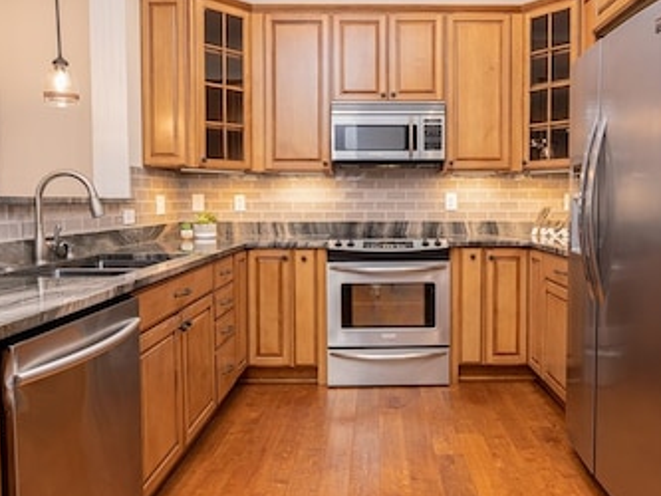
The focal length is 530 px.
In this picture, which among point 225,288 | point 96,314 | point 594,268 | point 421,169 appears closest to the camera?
point 96,314

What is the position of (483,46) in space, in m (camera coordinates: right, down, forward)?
(1.04, -1.37, 3.44)

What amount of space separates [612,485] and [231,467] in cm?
155

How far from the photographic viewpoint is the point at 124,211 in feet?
9.99

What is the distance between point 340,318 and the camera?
11.0 feet

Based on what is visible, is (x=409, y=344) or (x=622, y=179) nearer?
(x=622, y=179)

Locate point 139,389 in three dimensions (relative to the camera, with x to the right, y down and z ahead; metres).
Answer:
(-0.62, 0.46, 1.82)

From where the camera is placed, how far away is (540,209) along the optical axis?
3.75 meters

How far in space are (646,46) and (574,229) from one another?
31.2 inches

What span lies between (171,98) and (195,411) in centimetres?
187

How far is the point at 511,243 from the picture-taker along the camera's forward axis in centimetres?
330

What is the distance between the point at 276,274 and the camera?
3461 millimetres

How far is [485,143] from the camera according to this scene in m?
3.50

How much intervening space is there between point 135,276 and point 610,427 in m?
1.76

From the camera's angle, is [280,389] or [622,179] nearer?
[622,179]

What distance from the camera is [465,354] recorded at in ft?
11.1

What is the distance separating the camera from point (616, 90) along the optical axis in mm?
1770

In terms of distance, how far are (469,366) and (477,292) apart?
49 centimetres

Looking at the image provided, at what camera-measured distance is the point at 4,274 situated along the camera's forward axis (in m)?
1.91

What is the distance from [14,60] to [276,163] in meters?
2.11

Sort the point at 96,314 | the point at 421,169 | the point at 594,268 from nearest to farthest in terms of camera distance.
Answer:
the point at 96,314 → the point at 594,268 → the point at 421,169

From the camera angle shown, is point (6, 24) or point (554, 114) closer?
point (554, 114)

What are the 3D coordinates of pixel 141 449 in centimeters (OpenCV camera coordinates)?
(-62, 67, 186)
